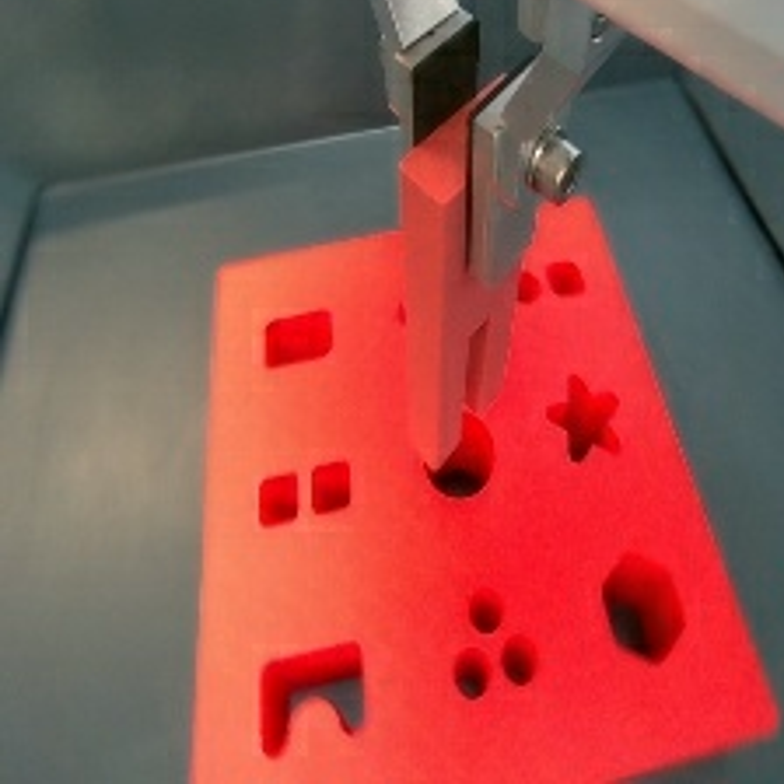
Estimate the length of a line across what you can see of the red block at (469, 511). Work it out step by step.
Real size ≈ 22.5 cm
Edge pixels: (205, 557), (688, 474)
Size in the image = sqrt((688 - 205)^2 + (557 - 474)^2) = 490 px
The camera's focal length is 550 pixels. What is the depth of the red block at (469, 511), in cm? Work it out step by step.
Depth = focal length * real size / size in the image = 550 * 22.5 / 490 = 25.3 cm
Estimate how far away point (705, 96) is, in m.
0.44
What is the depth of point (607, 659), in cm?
22.4
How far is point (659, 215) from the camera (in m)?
0.40
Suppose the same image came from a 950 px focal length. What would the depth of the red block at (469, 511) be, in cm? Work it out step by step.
Depth = focal length * real size / size in the image = 950 * 22.5 / 490 = 43.6 cm
